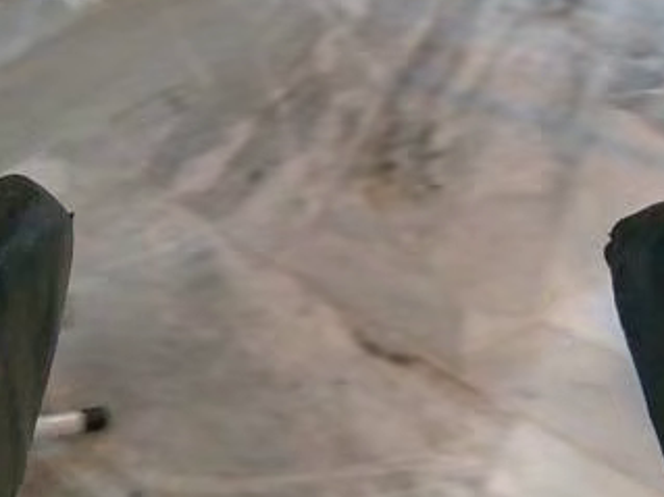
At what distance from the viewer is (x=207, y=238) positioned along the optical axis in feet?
3.637

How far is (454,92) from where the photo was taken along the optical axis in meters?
1.237

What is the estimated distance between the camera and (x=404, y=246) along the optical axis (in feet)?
3.426

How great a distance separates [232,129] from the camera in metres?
1.257

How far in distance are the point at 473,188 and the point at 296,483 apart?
45.1 centimetres

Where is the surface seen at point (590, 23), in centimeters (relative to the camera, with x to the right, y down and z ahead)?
(39.3, -34.5, 130.1)

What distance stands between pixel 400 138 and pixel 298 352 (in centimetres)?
37.6

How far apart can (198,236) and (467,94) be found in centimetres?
44.2

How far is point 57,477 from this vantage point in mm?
900

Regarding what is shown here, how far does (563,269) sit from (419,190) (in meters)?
0.219

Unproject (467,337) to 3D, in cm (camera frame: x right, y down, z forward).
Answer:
(14.7, 9.7, 94.3)

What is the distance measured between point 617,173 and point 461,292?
10.60 inches

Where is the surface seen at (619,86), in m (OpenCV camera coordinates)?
(0.398, -0.227, 1.192)

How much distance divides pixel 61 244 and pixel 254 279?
950mm

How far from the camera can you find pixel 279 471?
871 millimetres

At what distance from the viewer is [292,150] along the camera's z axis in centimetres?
120.1

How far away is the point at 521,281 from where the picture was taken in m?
0.981

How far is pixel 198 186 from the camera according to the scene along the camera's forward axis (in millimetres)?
1180
